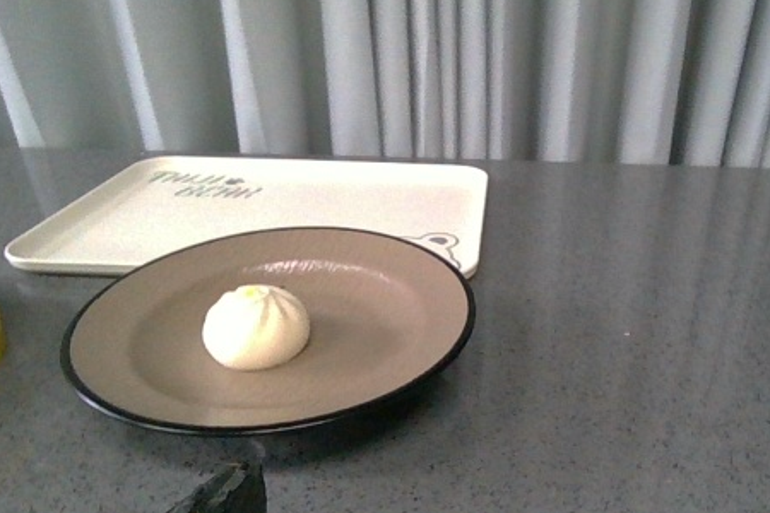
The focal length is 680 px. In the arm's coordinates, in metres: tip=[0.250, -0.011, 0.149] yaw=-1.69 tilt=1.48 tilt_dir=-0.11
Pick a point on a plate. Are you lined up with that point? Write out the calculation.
Plate: pixel (390, 306)
Where the gripper would land if lowered vertically: below the image
Offset right in the image ≈ -0.064 m
Offset up in the image ≈ 0.275 m
Image right, in the arm's axes = (cos(yaw), sin(yaw)) = (cos(-1.69), sin(-1.69)) = (-0.119, -0.993)
Image up, in the arm's axes = (-sin(yaw), cos(yaw)) = (0.993, -0.119)
Move = offset right * image right + offset up * image up = -0.064 * (-0.119, -0.993) + 0.275 * (0.993, -0.119) = (0.281, 0.031) m
New position = tip + move = (0.250, -0.011) + (0.281, 0.031) = (0.531, 0.020) m
Length of the move = sqrt(0.281^2 + 0.031^2) = 0.283 m
Lined up (within 0.02 m)? 0.283 >= 0.02, so no
